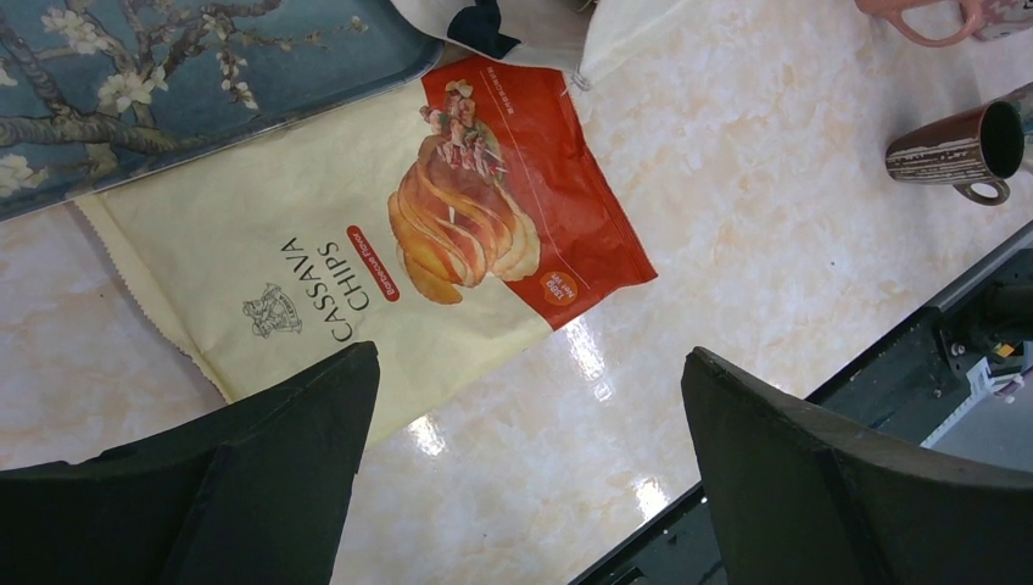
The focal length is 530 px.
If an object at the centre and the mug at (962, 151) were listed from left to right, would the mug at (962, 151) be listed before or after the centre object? after
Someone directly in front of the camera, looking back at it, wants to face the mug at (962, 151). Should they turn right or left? left
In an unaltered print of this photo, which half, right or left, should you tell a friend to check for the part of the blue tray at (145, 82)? left
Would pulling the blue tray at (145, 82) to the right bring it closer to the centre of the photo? yes
